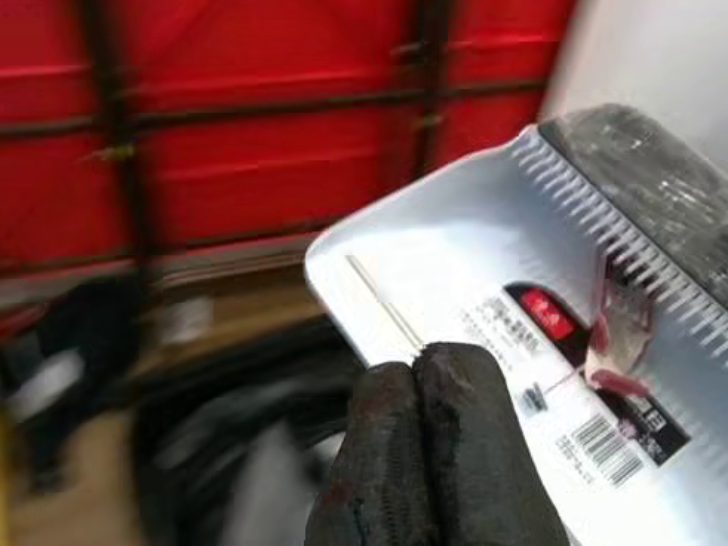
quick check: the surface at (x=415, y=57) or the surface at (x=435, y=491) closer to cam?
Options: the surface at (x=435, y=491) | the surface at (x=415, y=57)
the surface at (x=435, y=491)
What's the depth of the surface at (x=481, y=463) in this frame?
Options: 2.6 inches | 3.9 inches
2.6 inches
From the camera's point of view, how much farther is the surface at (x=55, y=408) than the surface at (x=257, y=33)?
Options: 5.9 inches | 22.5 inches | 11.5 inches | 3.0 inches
5.9 inches
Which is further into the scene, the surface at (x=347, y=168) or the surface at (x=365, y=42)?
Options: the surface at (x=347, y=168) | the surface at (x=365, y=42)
the surface at (x=347, y=168)
